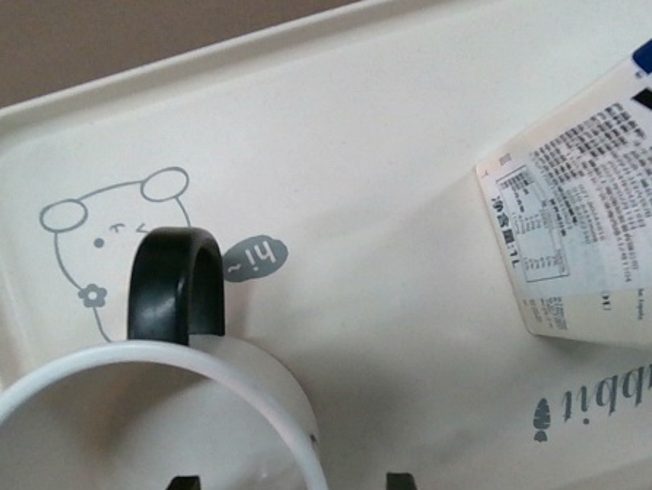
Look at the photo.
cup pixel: (x=76, y=430)
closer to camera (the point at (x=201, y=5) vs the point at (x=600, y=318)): point at (x=600, y=318)
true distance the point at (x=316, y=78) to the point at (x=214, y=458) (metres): 0.153
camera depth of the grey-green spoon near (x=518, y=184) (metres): Not in frame
